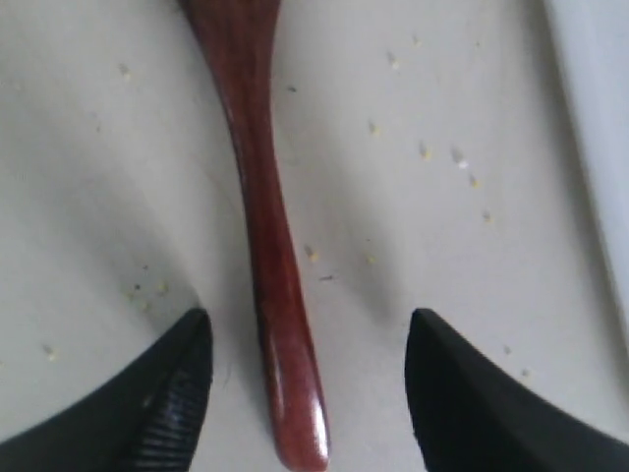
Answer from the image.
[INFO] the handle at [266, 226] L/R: Left.
